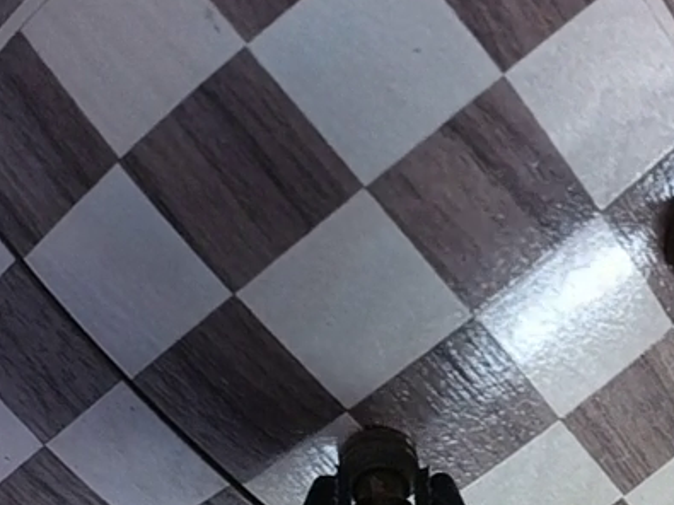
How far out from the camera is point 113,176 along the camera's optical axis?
0.10m

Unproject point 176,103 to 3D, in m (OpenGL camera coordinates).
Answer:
(-0.027, 0.024, -0.096)

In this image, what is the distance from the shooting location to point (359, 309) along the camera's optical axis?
106mm

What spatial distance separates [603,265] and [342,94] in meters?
0.06

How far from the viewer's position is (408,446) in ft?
0.36

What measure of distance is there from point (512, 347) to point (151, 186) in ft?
0.23

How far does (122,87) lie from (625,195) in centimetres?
9.0

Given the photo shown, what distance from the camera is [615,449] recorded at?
0.377ft

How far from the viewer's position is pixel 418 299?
105 millimetres

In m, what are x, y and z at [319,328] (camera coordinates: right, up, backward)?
(-0.003, -0.014, -0.107)

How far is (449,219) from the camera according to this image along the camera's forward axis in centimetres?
10.1

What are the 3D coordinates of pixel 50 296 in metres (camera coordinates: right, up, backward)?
(-0.054, -0.009, -0.106)

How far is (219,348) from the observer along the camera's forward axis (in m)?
0.11

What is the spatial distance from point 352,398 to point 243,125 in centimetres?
5.3

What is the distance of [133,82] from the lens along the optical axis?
0.10 m

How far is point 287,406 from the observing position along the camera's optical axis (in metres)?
0.11

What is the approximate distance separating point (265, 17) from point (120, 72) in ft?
0.09

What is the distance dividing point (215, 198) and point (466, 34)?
5.0 cm

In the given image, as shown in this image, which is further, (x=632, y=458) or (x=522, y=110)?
(x=632, y=458)

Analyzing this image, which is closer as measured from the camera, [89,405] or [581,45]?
[581,45]
